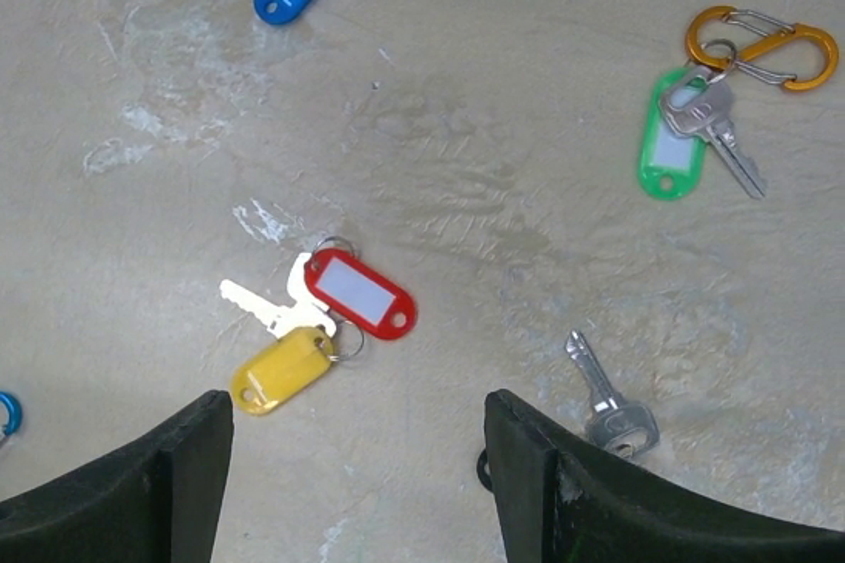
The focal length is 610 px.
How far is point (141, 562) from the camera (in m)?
0.088
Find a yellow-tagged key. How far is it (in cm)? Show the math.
Position in the image: (287, 367)
Edges: (267, 347), (298, 392)
Size in pixels = sqrt((298 - 267)^2 + (392 - 347)^2) = 55 px
Physical size ≈ 2.2 cm
Distance = focal length * physical size / size in pixels = 610 * 2.2 / 55 = 24.4 cm
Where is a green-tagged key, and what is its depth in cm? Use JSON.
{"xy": [671, 159], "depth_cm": 22.5}
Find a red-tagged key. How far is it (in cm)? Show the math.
Position in the image: (343, 283)
Edges: (310, 259), (410, 328)
Size in pixels = sqrt((410 - 310)^2 + (328 - 259)^2) = 121 px
Physical size ≈ 4.9 cm
Distance = focal length * physical size / size in pixels = 610 * 4.9 / 121 = 24.7 cm
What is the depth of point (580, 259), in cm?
23.2
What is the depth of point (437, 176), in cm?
24.1
